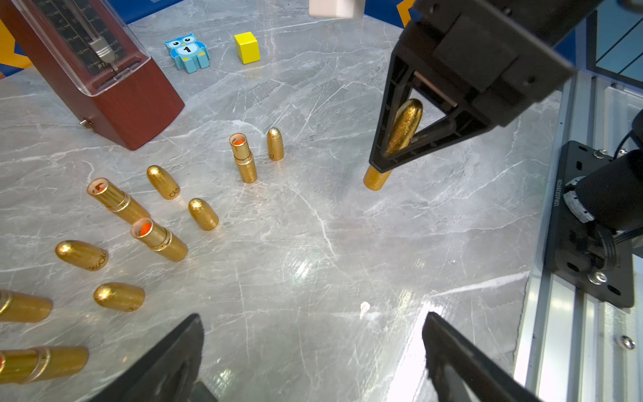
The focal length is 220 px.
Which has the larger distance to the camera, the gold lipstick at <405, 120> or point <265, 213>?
Point <265, 213>

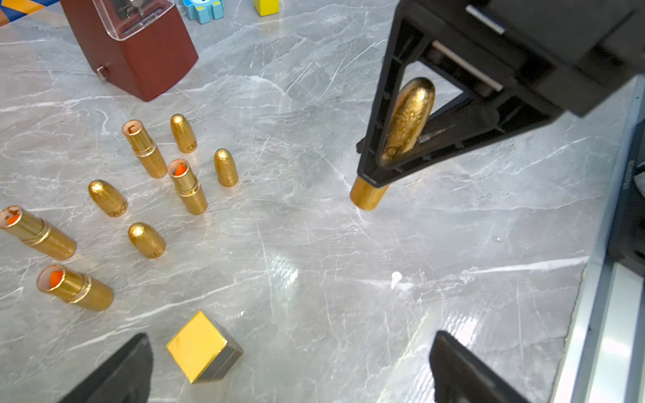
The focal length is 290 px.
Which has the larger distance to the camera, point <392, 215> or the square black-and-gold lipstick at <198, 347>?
Point <392, 215>

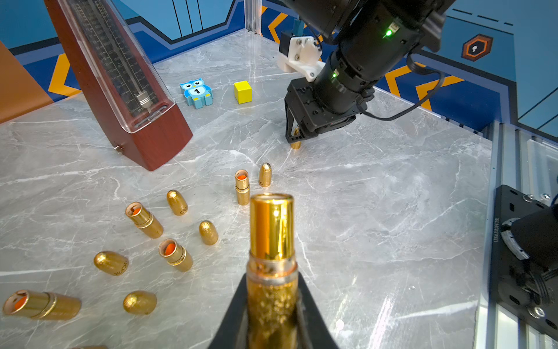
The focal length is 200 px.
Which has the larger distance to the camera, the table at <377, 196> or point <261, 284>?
The table at <377, 196>

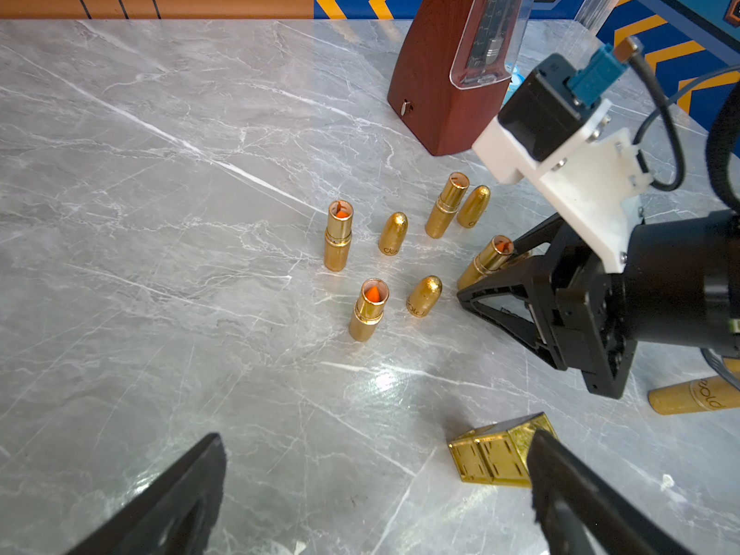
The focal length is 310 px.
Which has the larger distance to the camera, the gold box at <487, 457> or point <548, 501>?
The gold box at <487, 457>

